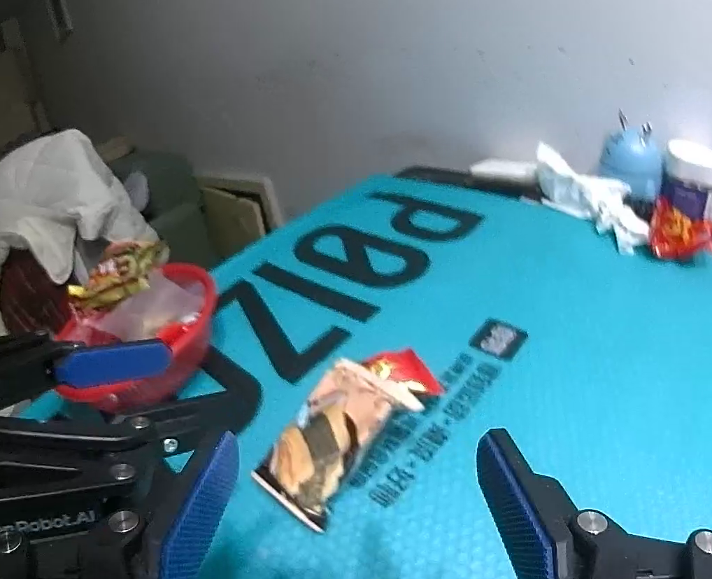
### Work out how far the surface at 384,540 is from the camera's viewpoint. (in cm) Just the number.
21.3

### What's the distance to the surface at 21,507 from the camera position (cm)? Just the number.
6.8

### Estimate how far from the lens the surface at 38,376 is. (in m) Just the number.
0.144

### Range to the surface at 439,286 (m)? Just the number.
0.395

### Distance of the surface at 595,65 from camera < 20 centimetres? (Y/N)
N.

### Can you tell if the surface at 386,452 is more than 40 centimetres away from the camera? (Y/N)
N.

